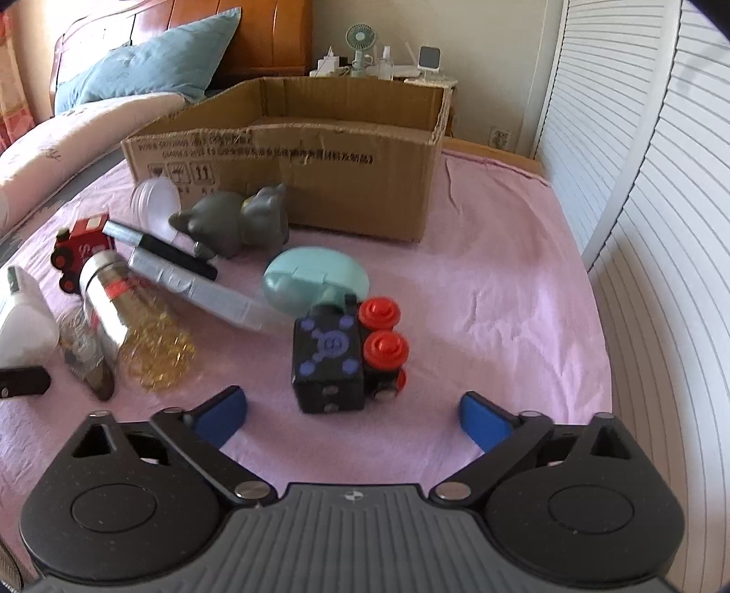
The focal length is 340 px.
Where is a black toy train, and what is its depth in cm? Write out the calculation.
Pixel: (348, 357)
Opposite edges: (292, 356), (408, 349)
Size in pixels = sqrt((408 - 292)^2 + (356 - 349)^2) = 116 px
True size: about 4.8 cm
Distance = focal length * true size / size in pixels = 340 * 4.8 / 116 = 14.1 cm
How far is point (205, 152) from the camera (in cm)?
20.4
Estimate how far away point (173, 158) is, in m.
0.212
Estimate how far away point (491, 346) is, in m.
0.175
